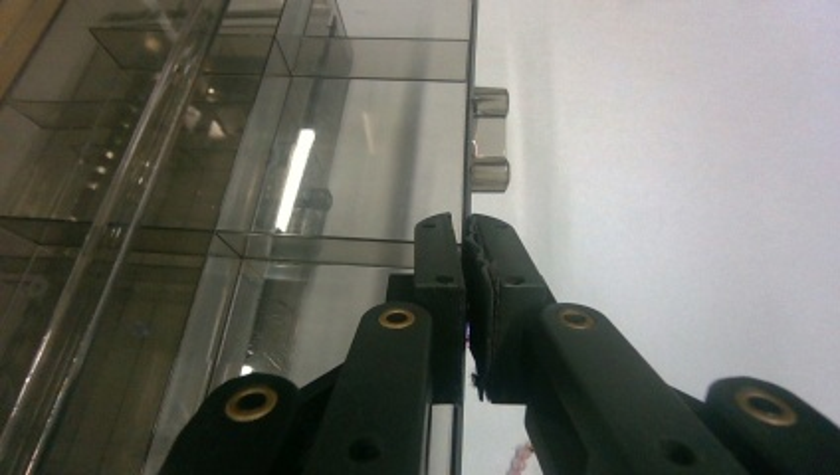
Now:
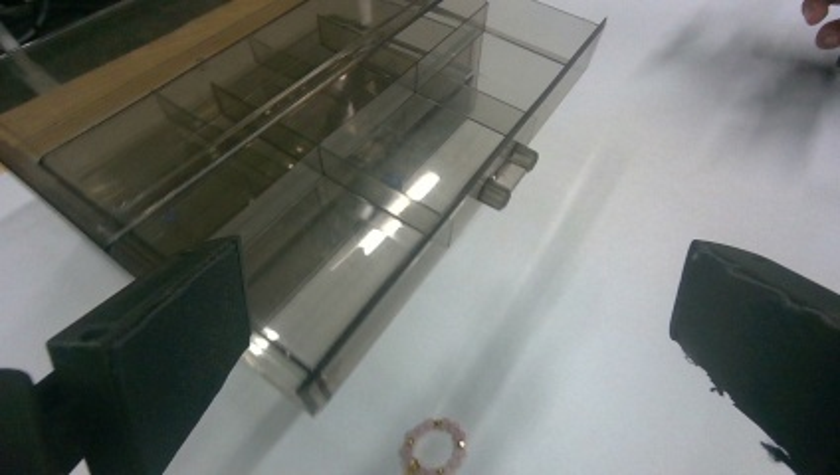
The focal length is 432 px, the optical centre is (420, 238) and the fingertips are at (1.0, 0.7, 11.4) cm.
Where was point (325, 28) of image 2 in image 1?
[112, 41]
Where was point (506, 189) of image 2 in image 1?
[501, 160]
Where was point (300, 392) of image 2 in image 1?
out of view
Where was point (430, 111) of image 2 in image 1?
[313, 90]
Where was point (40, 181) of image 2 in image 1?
out of view
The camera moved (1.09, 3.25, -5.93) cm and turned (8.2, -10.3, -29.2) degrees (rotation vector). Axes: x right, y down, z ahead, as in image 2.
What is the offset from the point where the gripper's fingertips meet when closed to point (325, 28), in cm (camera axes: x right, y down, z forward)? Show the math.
In image 1: (112, 41)
Lens distortion: small
Corrected for the turn = (112, 41) rotated by (-8.2, 10.3, 29.2) degrees = (327, 34)
Disparity in y = 34 - 28 = 6 px, too small to triangulate
Depth by eye ≈ 31.4 cm
Right of the camera = (x - centre x) · depth / focal length = (325 - 420) · 31.4 / 432 = -6.9 cm
Down from the camera = (y - centre y) · depth / focal length = (28 - 238) · 31.4 / 432 = -15.3 cm
Offset = (right, down, depth) - fingertips = (-6.9, -15.3, 31.4) - (1.0, 0.7, 11.4) = (-7.9, -16.0, 20.0) cm
Between the fingers? no
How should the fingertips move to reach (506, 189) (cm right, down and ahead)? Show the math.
In image 1: (501, 160)
Lens distortion: small
Corrected for the turn = (501, 160) rotated by (-8.2, 10.3, 29.2) degrees = (595, 289)
Disparity in y = 289 - 189 = 100 px
Pixels from centre = 289 - 238 = 51 px
Depth = (focal length · move down - pixels from centre · move ahead) / disparity = (432 · 3.25 - 51 · (-5.93)) / 100 = (1404 - (-302.43)) / 100 = 1706.43 / 100 = 17.1 cm
Right of the camera = (x - centre x) · depth / focal length = (506 - 420) · 17.1 / 432 = 3.4 cm
Down from the camera = (y - centre y) · depth / focal length = (189 - 238) · 17.1 / 432 = -1.9 cm
Offset = (right, down, depth) - fingertips = (3.4, -1.9, 17.1) - (1.0, 0.7, 11.4) = (2.4, -2.6, 5.7) cm
Between the fingers? no
